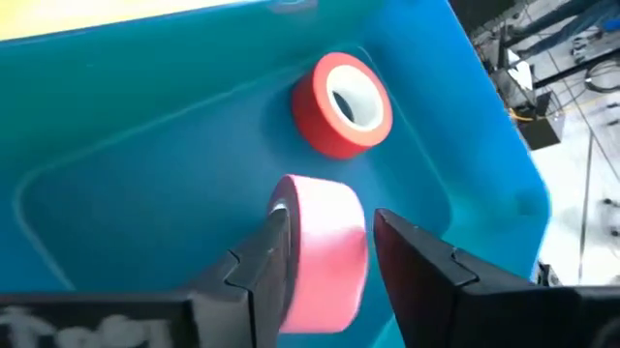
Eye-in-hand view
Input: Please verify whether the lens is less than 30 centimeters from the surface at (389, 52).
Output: yes
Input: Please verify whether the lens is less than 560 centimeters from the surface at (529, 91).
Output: yes
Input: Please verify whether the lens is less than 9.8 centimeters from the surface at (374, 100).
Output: no
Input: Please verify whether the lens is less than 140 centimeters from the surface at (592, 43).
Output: no
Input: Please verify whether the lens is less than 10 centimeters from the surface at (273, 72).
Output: no
